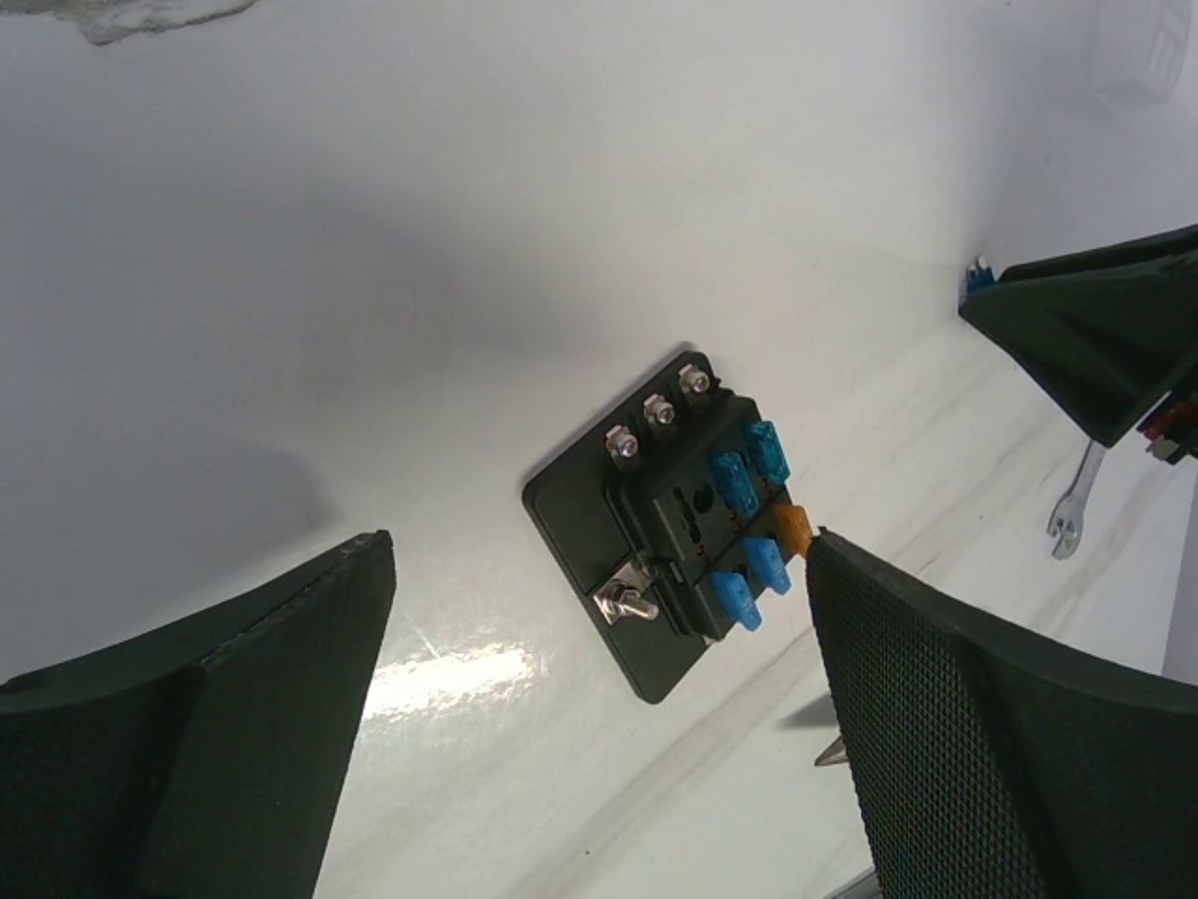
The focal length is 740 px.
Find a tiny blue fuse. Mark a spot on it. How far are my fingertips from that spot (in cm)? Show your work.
Where the fingertips would meet: pixel (565, 541), depth ≈ 15.0 cm
Tiny blue fuse: pixel (762, 441), depth ≈ 20.0 cm
Forward = object depth - fingertip depth = 20.0 - 15.0 = 5.0 cm
Right of the fingertips ≈ 5.2 cm
Down from the fingertips ≈ -2.1 cm
Straight-line distance = √(forward² + right² + down²) = √(5.0² + 5.2² + (-2.1)²) = 7.5 cm
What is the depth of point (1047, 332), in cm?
27.0
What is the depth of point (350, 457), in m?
0.163
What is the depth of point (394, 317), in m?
0.166
